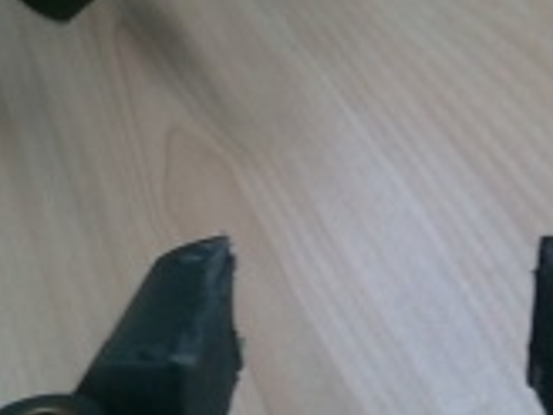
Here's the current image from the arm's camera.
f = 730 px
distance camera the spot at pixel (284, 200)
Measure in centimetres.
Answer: 21.8 cm
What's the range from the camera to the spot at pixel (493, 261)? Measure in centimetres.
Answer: 19.7 cm
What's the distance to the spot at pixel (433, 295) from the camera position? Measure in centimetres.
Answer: 19.3 cm
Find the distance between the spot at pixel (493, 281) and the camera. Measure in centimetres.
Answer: 19.3 cm
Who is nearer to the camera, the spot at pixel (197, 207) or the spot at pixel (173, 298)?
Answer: the spot at pixel (173, 298)
